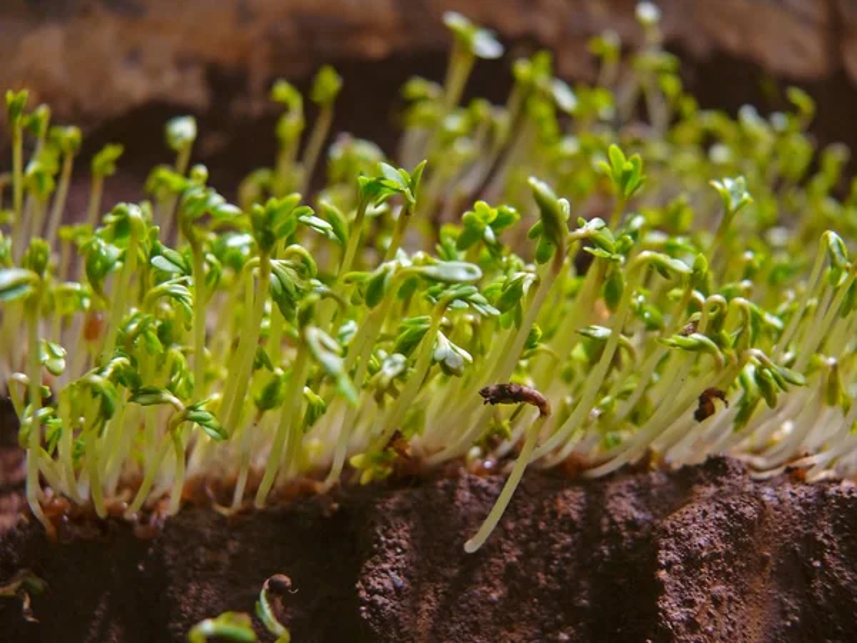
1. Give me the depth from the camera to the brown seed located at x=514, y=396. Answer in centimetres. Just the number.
12.0
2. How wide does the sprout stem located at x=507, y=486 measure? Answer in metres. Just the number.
0.001
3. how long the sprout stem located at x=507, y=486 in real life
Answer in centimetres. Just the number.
1.4
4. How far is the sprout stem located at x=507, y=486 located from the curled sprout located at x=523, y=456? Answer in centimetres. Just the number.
0.3
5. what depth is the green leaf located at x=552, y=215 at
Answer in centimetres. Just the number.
11.4
